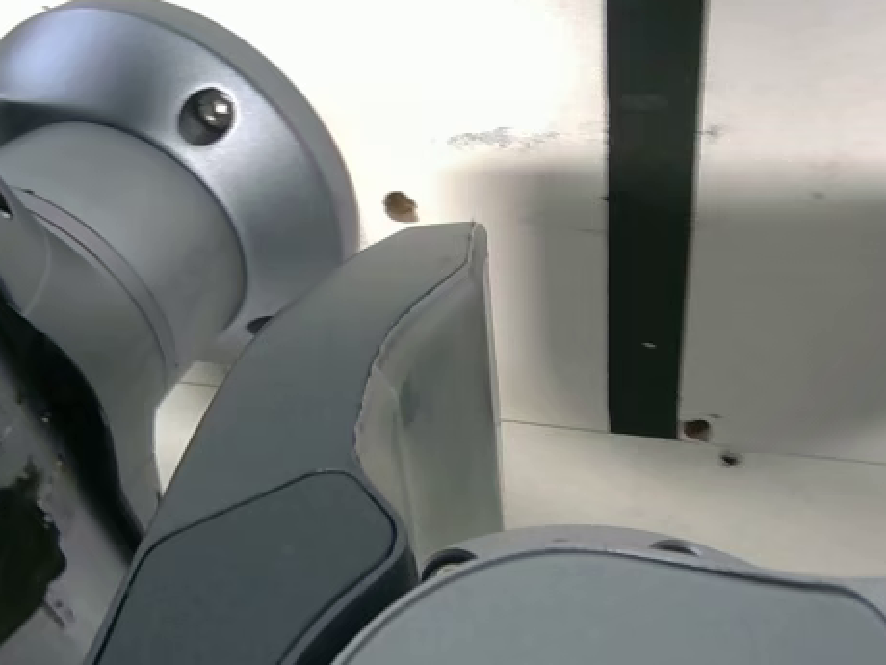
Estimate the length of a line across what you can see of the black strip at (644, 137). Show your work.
True size: about 1.9 cm
Opposite edges: (607, 137), (698, 137)
Size in pixels = 698 - 607 = 91 px
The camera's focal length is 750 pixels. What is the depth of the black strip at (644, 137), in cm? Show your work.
Depth = focal length * true size / size in pixels = 750 * 1.9 / 91 = 15.7 cm
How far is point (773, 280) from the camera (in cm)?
17.9
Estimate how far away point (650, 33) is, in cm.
15.2
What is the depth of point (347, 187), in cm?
19.1
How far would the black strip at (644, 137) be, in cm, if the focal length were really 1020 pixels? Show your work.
Depth = focal length * true size / size in pixels = 1020 * 1.9 / 91 = 21.3 cm
